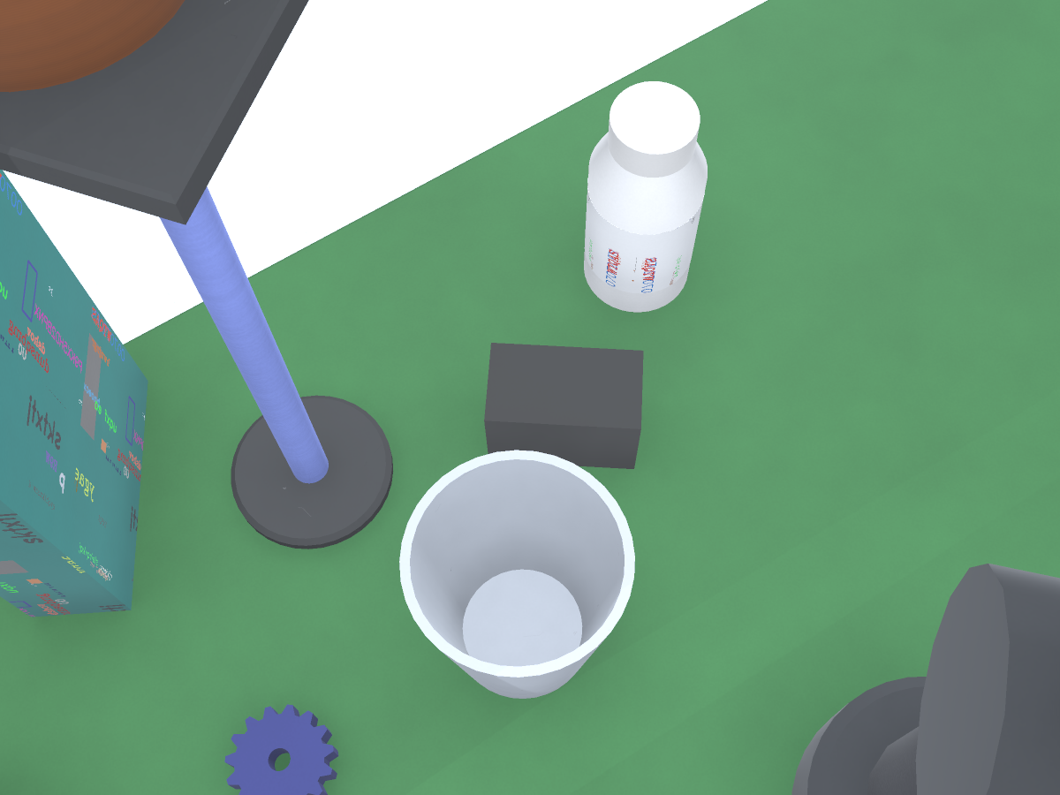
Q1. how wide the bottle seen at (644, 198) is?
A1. That'd be about 4.0 centimeters.

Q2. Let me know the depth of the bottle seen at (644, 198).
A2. The depth is 41.4 centimeters.

